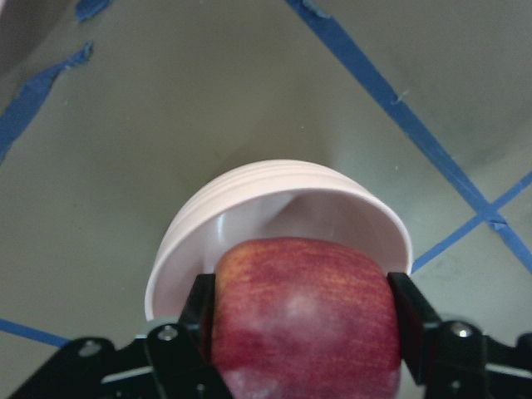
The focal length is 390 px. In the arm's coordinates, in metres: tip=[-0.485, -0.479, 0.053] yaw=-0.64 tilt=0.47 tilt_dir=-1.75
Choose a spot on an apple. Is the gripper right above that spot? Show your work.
Apple: pixel (305, 327)
Where the gripper would land: (278, 226)
Gap right in the image ≈ -0.008 m (as if seen from straight overhead; perspective puts the point's pixel right of the landing spot)
Gap up in the image ≈ 0.022 m (as if seen from straight overhead; perspective puts the point's pixel below the landing spot)
Image right, in the arm's axes = (cos(yaw), sin(yaw)) = (cos(-0.64), sin(-0.64)) = (0.802, -0.597)
Image up, in the arm's axes = (-sin(yaw), cos(yaw)) = (0.597, 0.802)
Move = gap right × image right + gap up × image up = -0.008 × (0.802, -0.597) + 0.022 × (0.597, 0.802) = (0.007, 0.022) m
Target = tip + move = (-0.485, -0.479) + (0.007, 0.022) = (-0.478, -0.457) m
Length of the move = √(0.007² + 0.022²) = 0.023 m
Lined up (within 0.02 m)? 0.023 ≥ 0.02, so no
